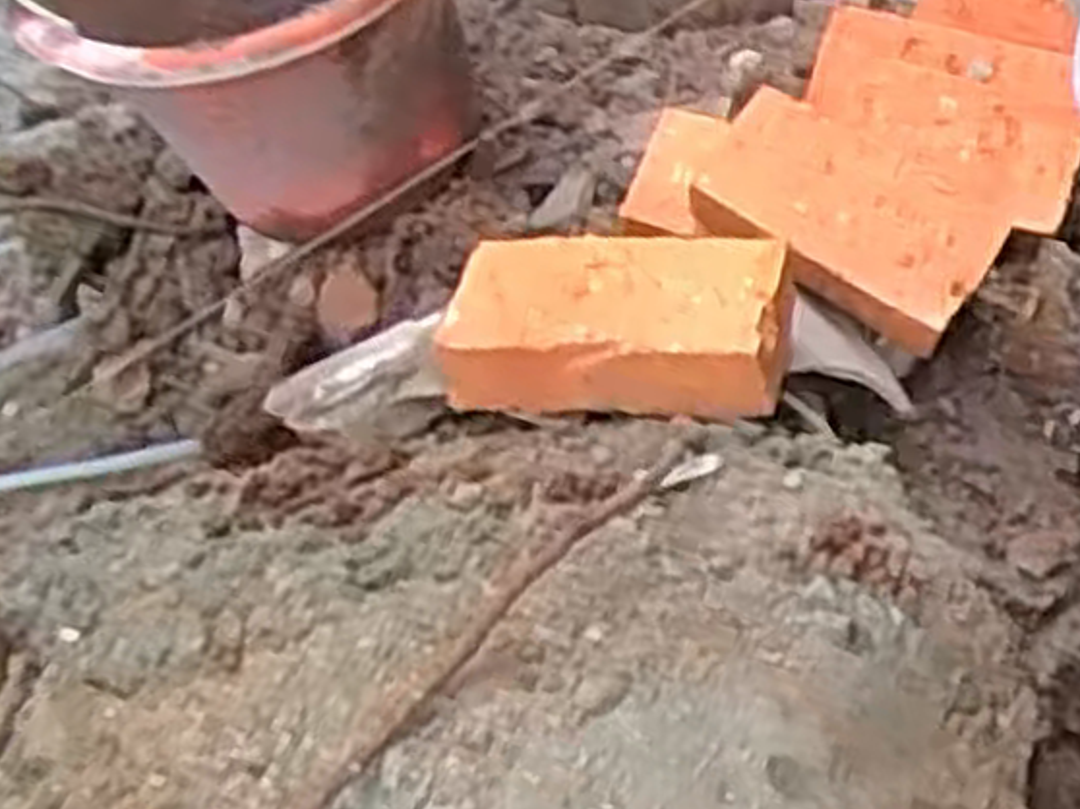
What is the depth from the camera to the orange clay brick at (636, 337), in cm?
72.6
